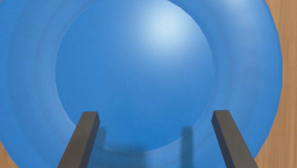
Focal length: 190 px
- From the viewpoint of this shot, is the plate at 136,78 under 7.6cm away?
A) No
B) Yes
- A
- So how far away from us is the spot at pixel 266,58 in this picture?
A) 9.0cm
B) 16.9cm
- B
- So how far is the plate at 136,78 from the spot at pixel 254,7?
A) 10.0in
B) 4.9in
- B
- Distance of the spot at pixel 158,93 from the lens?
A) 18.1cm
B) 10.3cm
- A
